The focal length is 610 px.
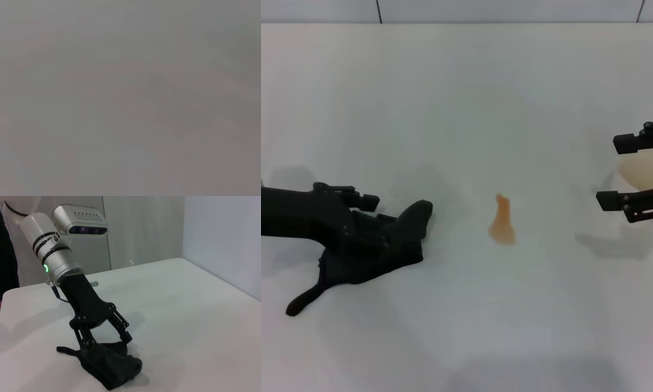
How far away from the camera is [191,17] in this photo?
1.508ft

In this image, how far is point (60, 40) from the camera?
1.312 ft

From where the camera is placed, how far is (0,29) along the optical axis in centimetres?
39.7

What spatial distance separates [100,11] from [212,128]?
0.444ft

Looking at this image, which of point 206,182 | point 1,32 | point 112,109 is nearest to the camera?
point 206,182

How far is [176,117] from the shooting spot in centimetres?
35.6

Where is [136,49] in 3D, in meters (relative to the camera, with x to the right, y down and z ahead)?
(0.004, -0.032, 0.409)

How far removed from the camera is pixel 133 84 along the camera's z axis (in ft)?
1.232

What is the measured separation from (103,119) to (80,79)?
0.125 ft

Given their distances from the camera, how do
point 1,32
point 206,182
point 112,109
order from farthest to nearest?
1. point 1,32
2. point 112,109
3. point 206,182

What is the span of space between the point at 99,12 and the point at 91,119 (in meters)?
0.121

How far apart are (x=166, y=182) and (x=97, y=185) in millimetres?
35

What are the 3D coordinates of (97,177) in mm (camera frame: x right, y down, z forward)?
(-16, 39, 304)

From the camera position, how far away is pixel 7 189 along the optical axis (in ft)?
0.946

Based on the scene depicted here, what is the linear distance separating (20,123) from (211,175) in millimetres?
103

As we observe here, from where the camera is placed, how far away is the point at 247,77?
1.333ft

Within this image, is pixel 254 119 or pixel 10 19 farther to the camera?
pixel 10 19

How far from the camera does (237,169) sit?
0.327 meters

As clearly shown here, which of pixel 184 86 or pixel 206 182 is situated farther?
pixel 184 86

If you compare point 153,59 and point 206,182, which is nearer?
point 206,182

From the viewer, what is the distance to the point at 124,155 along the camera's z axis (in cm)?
32.1

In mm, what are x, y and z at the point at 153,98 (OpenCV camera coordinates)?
(13, 0, 367)

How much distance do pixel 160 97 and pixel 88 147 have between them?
2.65 inches
